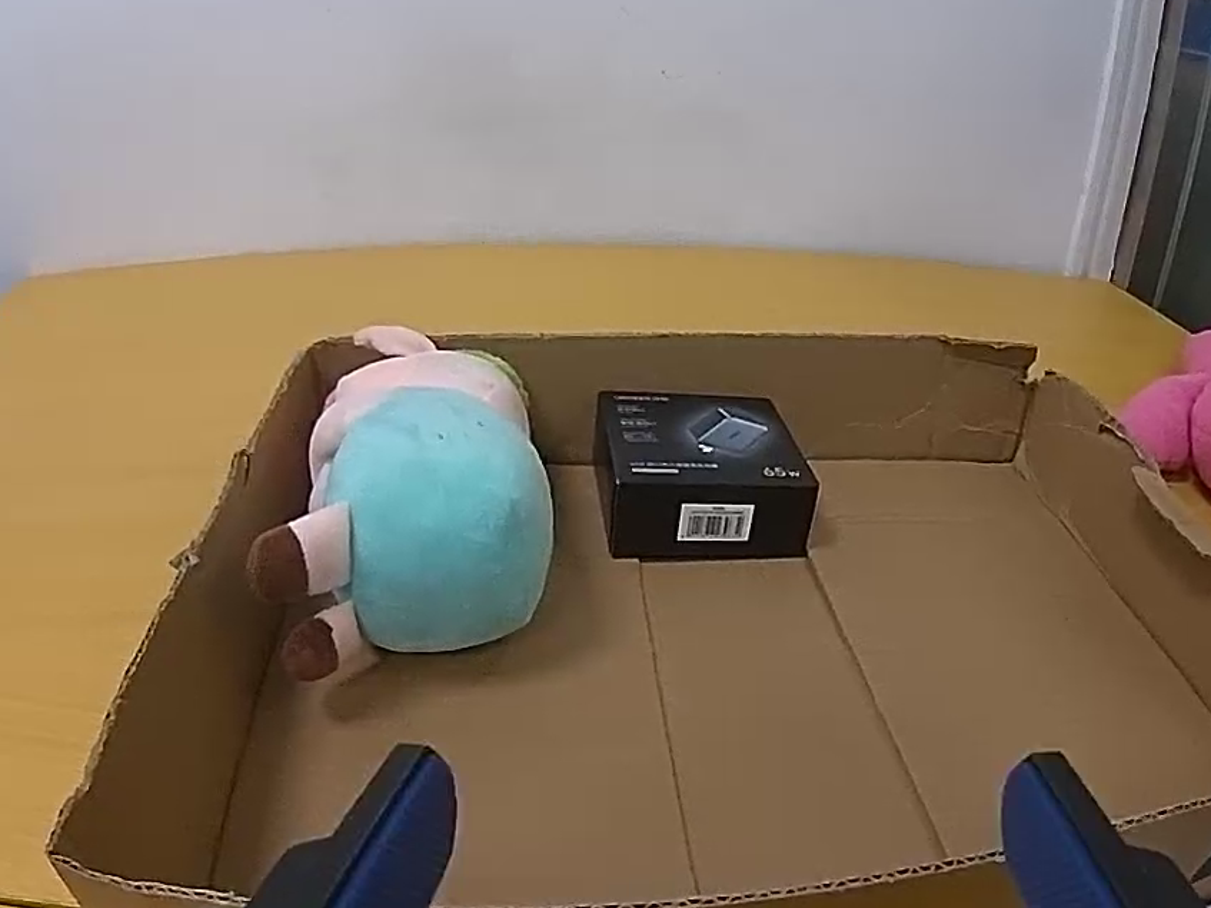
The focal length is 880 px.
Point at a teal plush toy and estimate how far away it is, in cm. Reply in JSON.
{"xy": [422, 529], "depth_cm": 29.9}
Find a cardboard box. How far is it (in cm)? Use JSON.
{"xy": [724, 781], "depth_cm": 31.5}
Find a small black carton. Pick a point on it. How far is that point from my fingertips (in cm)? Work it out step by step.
Where the fingertips would meet: pixel (723, 746), depth ≈ 13.1 cm
Small black carton: pixel (701, 478), depth ≈ 41.3 cm
Ahead = object depth - fingertip depth = 41.3 - 13.1 = 28.2 cm
Right of the fingertips ≈ -1.1 cm
Down from the fingertips ≈ -5.3 cm
Straight-line distance = sqrt(ahead^2 + right^2 + down^2) = sqrt(28.2^2 + (-1.1)^2 + (-5.3)^2) = 28.7 cm
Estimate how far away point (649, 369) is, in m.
0.482
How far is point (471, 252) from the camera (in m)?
0.851
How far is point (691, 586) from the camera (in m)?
0.414
